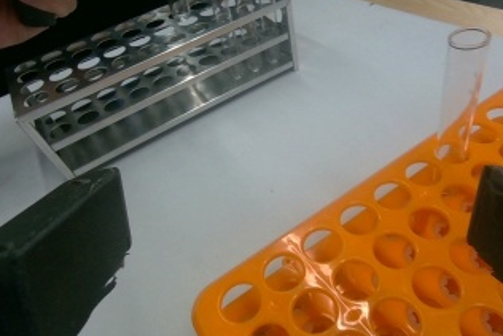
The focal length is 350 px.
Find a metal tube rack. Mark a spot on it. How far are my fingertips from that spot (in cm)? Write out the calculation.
Where the fingertips would meet: pixel (300, 201), depth ≈ 11.2 cm
Metal tube rack: pixel (99, 117), depth ≈ 28.4 cm
Ahead = object depth − fingertip depth = 28.4 − 11.2 = 17.2 cm
Right of the fingertips ≈ -15.2 cm
Down from the fingertips ≈ -5.9 cm
Straight-line distance = √(ahead² + right² + down²) = √(17.2² + (-15.2)² + (-5.9)²) = 23.7 cm
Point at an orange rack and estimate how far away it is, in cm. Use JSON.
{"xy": [368, 295], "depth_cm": 14.3}
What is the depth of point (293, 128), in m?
0.299
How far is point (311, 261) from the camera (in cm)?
15.6
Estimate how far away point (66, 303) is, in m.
0.065
